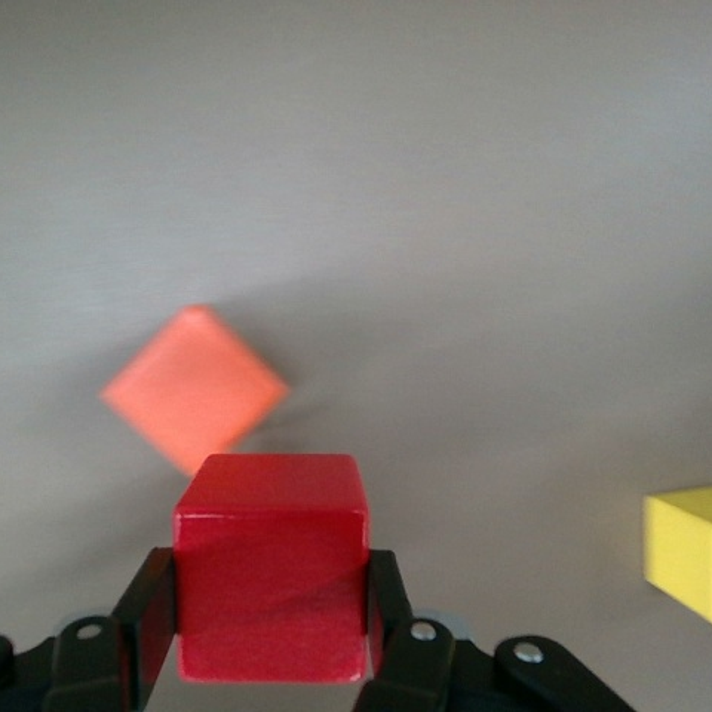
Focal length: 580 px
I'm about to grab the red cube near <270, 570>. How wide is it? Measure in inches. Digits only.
1.9
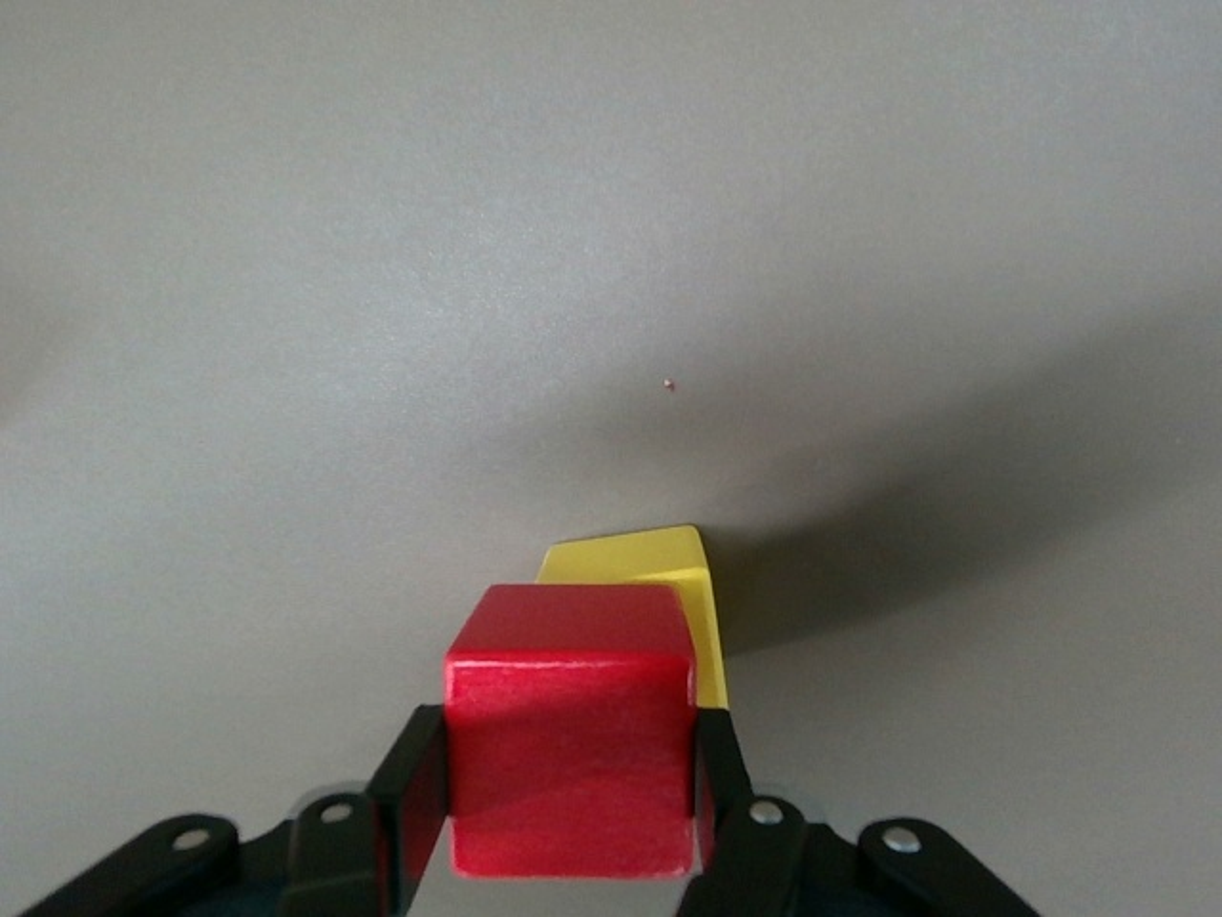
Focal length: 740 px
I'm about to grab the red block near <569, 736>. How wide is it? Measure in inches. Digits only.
2.0
